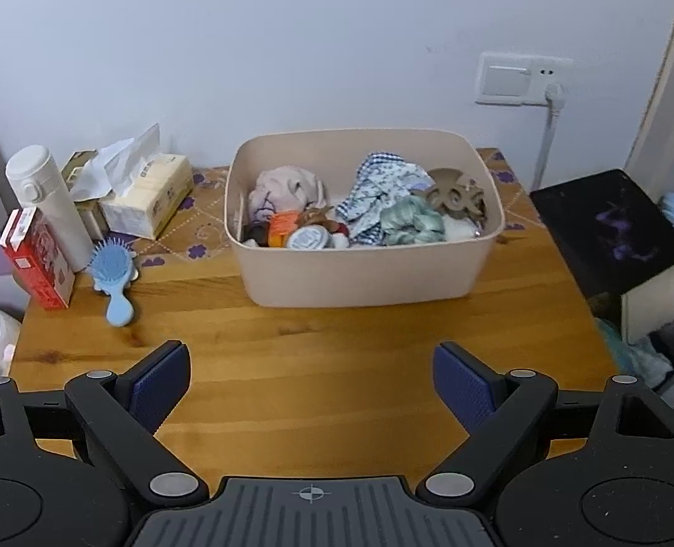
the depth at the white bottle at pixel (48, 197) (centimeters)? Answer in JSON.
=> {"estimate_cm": 46.9}
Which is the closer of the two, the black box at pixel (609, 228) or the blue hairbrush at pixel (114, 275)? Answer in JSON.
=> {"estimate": "blue hairbrush"}
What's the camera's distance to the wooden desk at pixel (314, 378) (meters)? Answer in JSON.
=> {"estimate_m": 0.500}
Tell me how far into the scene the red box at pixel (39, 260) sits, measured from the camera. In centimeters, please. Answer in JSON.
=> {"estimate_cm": 46.6}
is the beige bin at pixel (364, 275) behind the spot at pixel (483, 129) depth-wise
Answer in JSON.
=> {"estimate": false}
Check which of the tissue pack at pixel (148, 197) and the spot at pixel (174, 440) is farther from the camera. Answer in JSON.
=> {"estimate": "tissue pack at pixel (148, 197)"}
